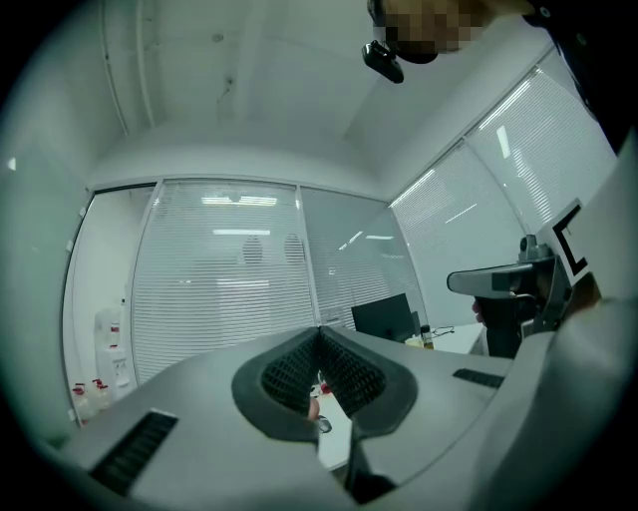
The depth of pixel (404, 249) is 177.6 centimeters.
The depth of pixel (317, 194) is 152.3 centimeters.
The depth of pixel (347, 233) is 148.9 centimeters.
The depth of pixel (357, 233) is 154.2 centimeters.
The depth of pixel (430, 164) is 138.4 centimeters.
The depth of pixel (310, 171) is 159.3 centimeters.
